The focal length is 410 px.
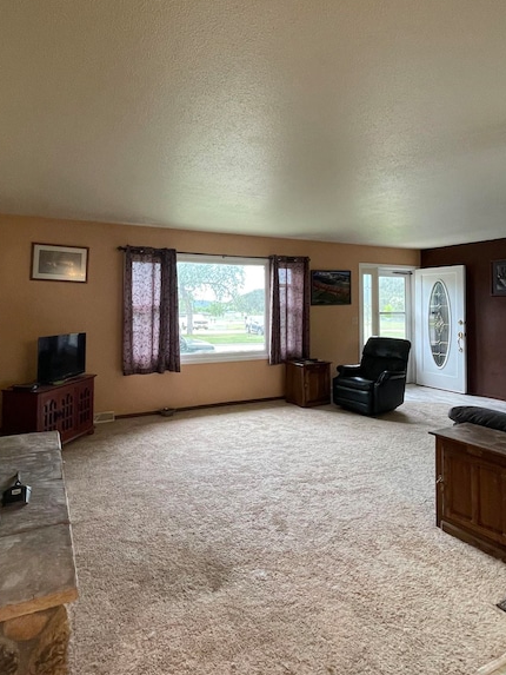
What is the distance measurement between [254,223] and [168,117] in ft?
9.12

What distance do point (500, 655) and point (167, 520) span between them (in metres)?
1.76

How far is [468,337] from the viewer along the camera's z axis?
6586 millimetres

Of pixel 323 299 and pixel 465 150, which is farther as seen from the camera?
pixel 323 299

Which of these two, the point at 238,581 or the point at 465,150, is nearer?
the point at 238,581

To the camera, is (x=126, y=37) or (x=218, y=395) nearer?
(x=126, y=37)

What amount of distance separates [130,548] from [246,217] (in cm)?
325

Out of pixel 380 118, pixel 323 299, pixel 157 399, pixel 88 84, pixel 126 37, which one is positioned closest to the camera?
pixel 126 37

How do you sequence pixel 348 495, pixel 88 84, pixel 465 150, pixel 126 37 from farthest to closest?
1. pixel 348 495
2. pixel 465 150
3. pixel 88 84
4. pixel 126 37

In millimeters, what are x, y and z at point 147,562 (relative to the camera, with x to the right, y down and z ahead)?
(-566, 1165, 2263)

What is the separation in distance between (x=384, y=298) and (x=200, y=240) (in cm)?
352

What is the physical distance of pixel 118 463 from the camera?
11.8 feet

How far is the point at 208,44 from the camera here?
4.57 feet

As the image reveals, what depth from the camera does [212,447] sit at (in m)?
4.08

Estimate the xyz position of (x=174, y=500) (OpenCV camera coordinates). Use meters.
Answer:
(-0.56, 1.11, 2.98)

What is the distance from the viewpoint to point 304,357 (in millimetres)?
6004

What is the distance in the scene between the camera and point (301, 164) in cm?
272

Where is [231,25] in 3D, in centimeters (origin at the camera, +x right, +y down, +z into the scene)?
(-8, -107, 130)

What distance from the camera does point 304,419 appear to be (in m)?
5.05

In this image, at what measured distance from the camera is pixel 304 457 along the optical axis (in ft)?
12.6

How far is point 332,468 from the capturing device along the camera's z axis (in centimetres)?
359

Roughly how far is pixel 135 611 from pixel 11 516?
694 millimetres

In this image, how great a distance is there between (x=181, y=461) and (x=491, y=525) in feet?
7.57
